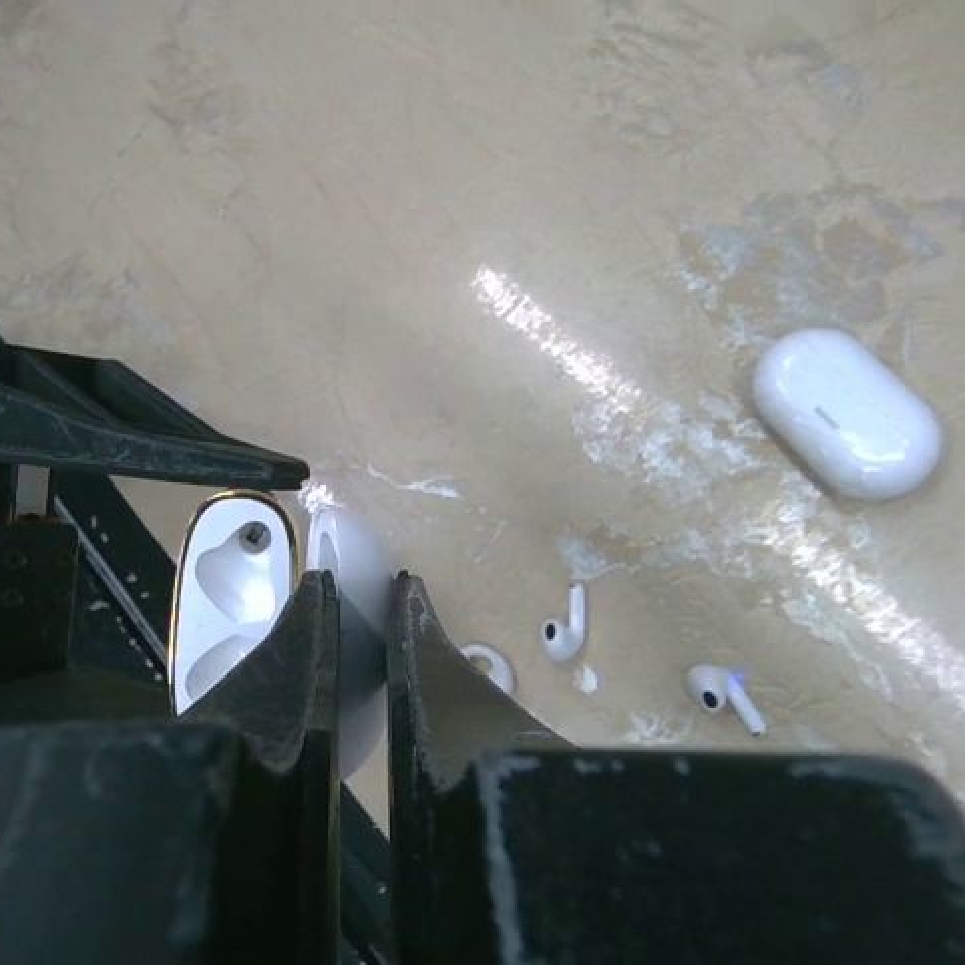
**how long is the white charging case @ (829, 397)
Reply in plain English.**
It's about 6.6 centimeters long.

